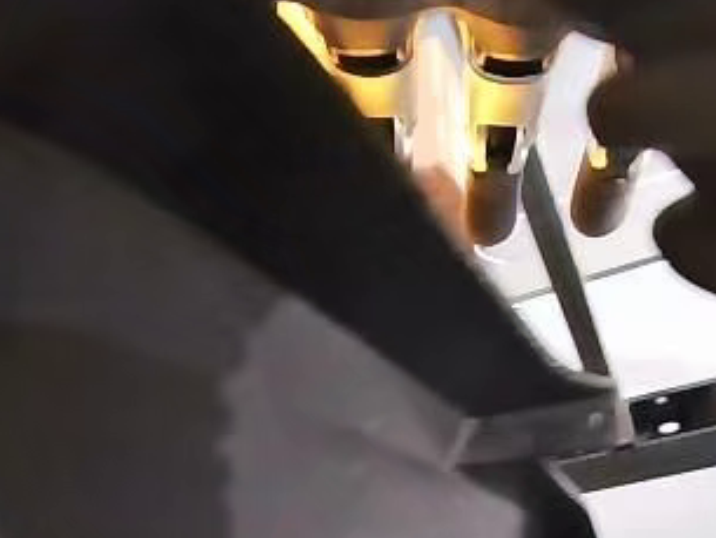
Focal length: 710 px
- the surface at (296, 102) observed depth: 10.1 centimeters
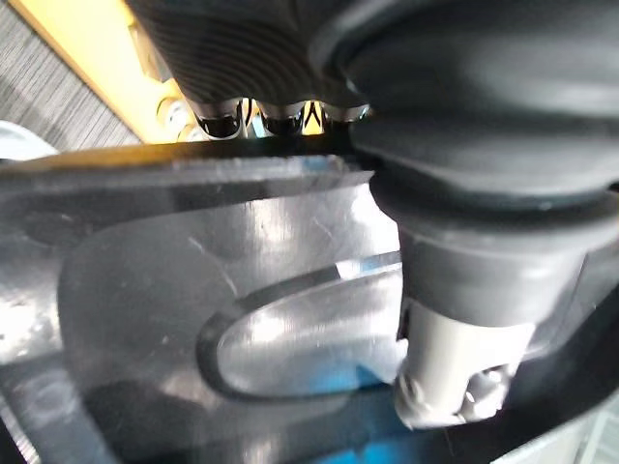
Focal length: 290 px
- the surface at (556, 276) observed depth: 6.5 centimeters
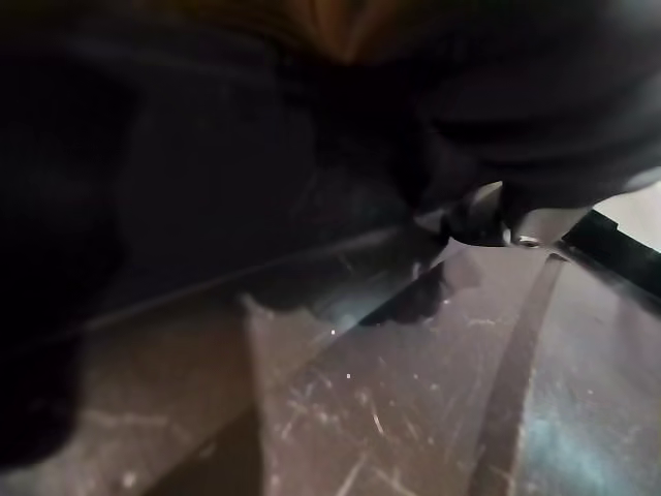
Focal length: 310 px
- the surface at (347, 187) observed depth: 8.4 centimeters
